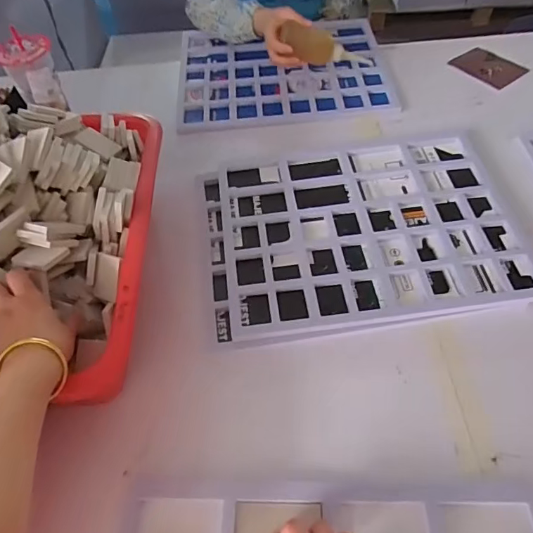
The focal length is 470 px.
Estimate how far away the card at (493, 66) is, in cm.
94.7
